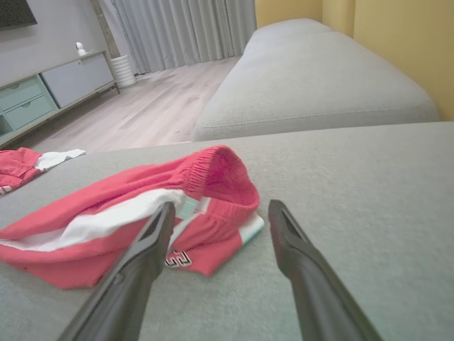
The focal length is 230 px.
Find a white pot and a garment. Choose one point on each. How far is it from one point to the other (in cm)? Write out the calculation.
White pot: at (126, 79), depth ≈ 303.5 cm
Garment: at (65, 243), depth ≈ 20.3 cm
Offset across the image ≈ 183.6 cm
Depth offset = 303.5 − 20.3 = 283.2 cm
Distance = √(offset across the image² + depth offset²) = √(183.6² + 283.2²) = 337.5 cm
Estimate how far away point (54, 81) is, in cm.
203.8
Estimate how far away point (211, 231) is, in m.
0.191
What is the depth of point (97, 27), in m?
2.909
